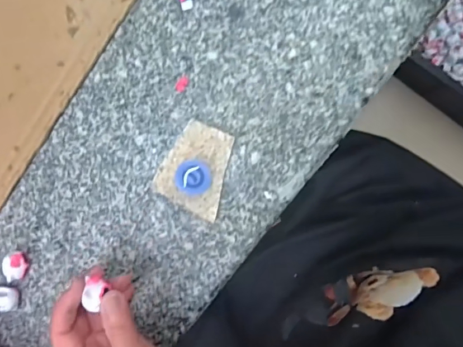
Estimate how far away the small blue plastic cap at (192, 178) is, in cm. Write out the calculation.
Opposite edges: (174, 178), (212, 178)
Actual size ≈ 3.2 cm
Size in the image = 212 − 174 = 38 px
Focal length ≈ 420 px
Depth = focal length × actual size / size in the image = 420 × 3.2 / 38 = 35.4 cm
